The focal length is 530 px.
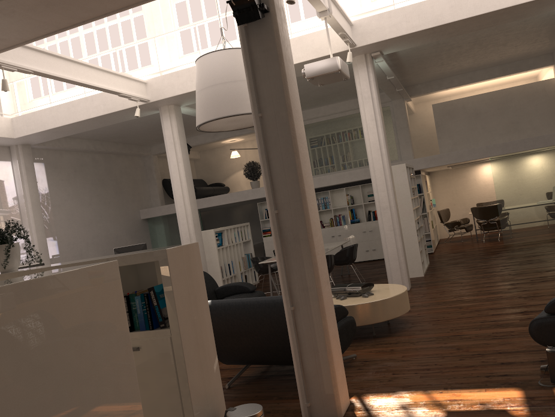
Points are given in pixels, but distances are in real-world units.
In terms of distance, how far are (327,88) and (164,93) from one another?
529cm

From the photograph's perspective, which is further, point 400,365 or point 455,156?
point 455,156

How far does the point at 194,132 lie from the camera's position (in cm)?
1891

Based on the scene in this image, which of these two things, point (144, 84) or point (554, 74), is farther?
point (554, 74)

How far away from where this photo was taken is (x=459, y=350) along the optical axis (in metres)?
6.56

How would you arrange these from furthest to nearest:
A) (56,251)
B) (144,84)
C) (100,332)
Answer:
(56,251) → (144,84) → (100,332)

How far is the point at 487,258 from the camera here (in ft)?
44.7

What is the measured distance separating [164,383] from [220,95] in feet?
16.9

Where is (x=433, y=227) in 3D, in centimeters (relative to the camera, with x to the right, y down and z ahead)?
(518, 64, 1772)

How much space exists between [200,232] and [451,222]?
31.9 feet

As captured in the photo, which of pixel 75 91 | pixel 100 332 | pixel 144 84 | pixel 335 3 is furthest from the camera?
pixel 75 91

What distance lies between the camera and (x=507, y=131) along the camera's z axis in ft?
54.5

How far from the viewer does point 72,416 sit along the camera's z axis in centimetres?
304

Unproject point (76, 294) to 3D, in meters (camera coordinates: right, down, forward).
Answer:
(-1.22, 0.53, 3.23)

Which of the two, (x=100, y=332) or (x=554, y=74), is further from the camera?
(x=554, y=74)

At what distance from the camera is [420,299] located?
32.9ft

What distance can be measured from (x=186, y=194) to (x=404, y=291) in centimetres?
642

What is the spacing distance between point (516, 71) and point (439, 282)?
8.16 meters

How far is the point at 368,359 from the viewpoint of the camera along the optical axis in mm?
6824

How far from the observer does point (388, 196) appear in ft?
36.2

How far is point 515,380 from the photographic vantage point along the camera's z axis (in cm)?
533

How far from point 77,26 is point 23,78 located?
23.4 ft

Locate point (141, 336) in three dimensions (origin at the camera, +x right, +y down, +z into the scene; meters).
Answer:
(-1.12, 1.06, 4.36)
